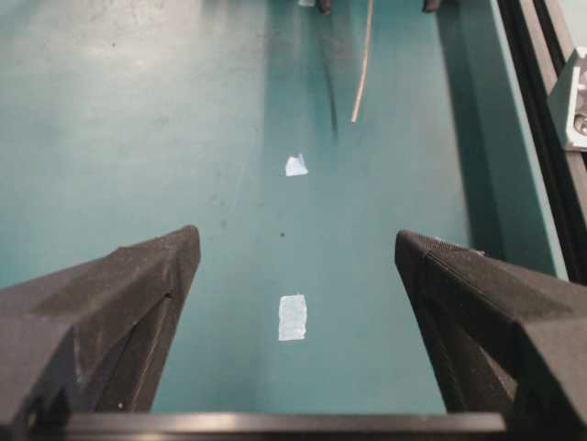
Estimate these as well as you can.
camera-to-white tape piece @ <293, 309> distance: 21.7 cm.
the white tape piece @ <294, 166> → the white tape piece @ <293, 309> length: 6.8 cm.
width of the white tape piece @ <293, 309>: 1.0 cm.
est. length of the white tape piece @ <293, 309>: 1.7 cm.
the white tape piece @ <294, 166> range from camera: 25.6 cm.
